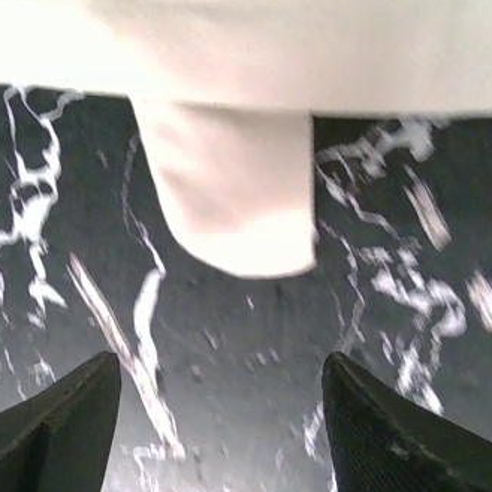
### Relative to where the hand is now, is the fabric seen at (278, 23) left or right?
right

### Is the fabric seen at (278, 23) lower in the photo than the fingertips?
no

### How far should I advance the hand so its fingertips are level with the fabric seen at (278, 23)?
about 8.7cm

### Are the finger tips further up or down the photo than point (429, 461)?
up

